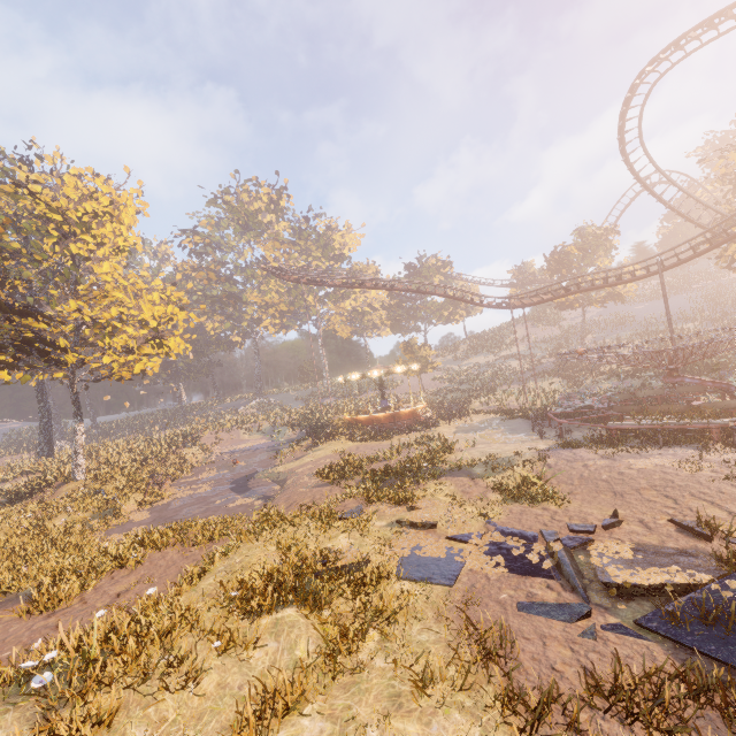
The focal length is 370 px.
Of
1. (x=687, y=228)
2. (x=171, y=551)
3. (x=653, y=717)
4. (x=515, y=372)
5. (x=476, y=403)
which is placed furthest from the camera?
(x=687, y=228)

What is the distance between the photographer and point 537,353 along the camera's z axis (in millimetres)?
55094

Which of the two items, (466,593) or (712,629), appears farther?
(466,593)

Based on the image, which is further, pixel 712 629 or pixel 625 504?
pixel 625 504

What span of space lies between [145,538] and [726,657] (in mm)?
14161

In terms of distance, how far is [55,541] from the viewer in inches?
586

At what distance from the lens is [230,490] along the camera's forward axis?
794 inches

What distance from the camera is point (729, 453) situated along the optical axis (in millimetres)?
11914

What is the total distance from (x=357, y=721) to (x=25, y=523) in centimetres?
1948

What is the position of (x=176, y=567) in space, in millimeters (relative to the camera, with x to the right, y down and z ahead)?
(-5463, 5693, 10500)

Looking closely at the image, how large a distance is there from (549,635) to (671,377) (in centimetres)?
1804

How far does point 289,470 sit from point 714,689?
18814 mm

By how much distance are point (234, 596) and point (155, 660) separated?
6.12ft

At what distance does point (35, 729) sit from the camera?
4781 mm

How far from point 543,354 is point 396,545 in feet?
169

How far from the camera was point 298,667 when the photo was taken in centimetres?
602

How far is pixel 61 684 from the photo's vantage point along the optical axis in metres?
5.64

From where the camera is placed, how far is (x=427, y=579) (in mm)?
8055

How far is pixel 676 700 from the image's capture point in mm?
4246

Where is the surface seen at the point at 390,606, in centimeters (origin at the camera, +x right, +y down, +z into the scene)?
(44, 465, 717)

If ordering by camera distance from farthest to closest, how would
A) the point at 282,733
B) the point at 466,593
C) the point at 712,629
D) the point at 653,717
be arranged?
the point at 466,593
the point at 712,629
the point at 282,733
the point at 653,717

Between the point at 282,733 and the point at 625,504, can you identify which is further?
the point at 625,504

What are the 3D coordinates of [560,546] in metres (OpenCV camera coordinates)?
(4.18, 3.88, 7.98)
